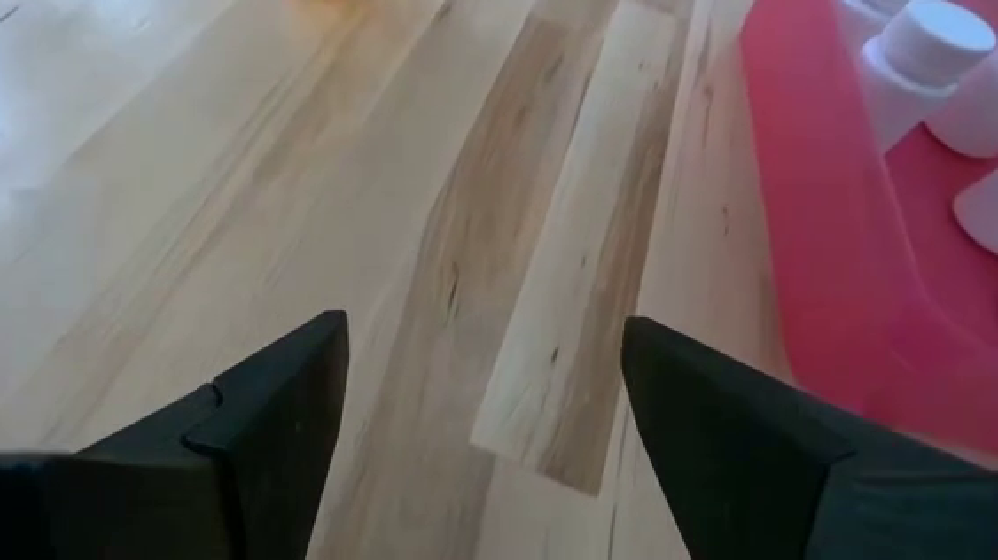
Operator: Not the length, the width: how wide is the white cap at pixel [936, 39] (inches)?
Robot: 1.5 in
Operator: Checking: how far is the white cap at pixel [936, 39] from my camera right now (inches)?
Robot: 9.0 in
